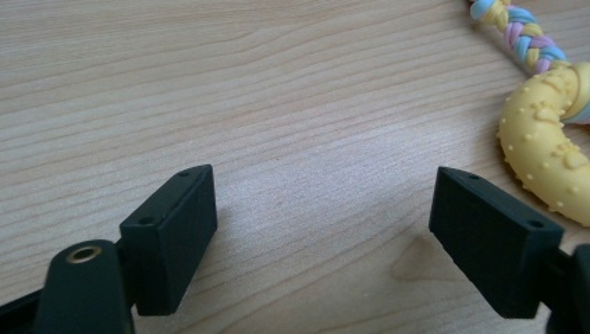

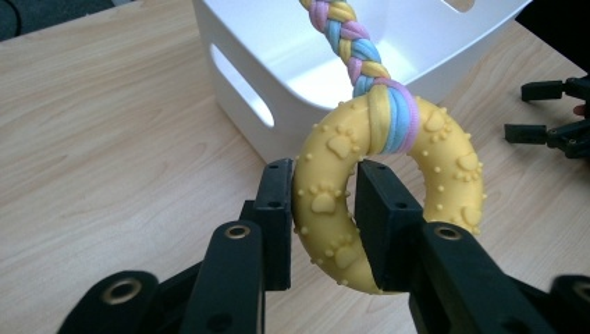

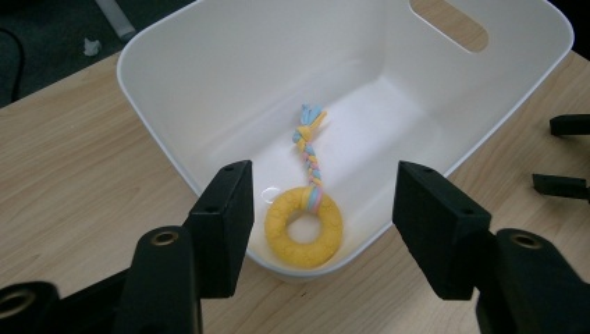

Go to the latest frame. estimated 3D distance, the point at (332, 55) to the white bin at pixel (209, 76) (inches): 6.1
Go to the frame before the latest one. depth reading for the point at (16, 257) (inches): 9.7
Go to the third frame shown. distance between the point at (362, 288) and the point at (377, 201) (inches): 3.3
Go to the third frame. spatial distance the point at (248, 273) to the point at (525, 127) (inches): 13.5
